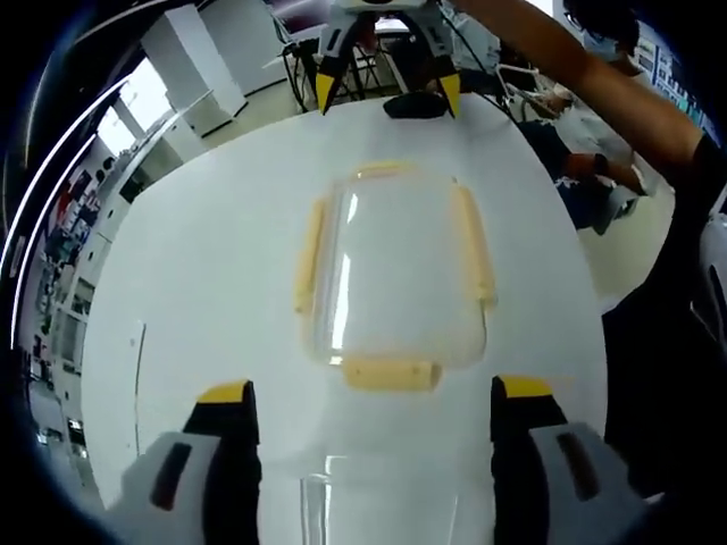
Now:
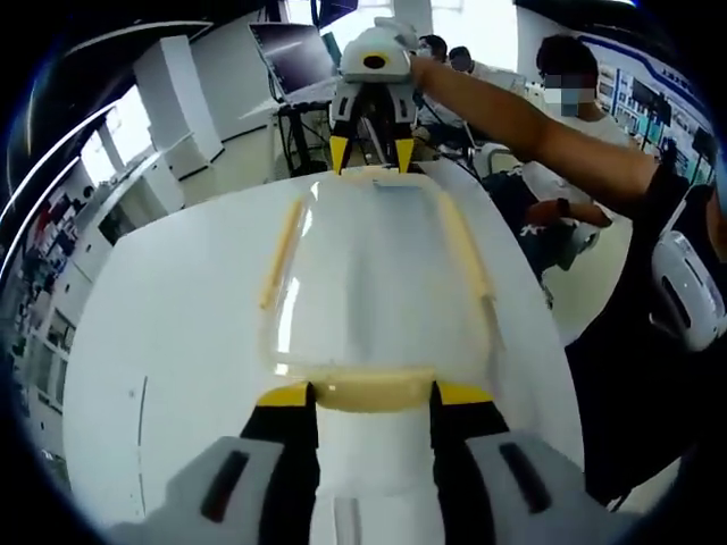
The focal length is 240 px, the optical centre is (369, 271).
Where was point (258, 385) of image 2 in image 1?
[239, 327]
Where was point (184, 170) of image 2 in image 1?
[207, 128]
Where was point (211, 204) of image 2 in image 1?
[220, 149]
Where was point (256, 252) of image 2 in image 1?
[255, 187]
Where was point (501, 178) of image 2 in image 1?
[535, 126]
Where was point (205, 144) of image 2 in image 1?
[226, 100]
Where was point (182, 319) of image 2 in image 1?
[180, 262]
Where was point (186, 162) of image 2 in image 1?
[208, 119]
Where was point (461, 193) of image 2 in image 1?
[486, 124]
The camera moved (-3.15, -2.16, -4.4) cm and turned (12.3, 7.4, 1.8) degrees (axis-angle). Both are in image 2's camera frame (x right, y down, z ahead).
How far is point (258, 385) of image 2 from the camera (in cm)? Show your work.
Match in image 1: (239, 327)
Lens distortion: too large to triangulate
Estimated depth ≈ 21.9 cm
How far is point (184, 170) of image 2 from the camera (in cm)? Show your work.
Match in image 1: (207, 128)
Lens distortion: too large to triangulate
Estimated depth ≈ 280.2 cm
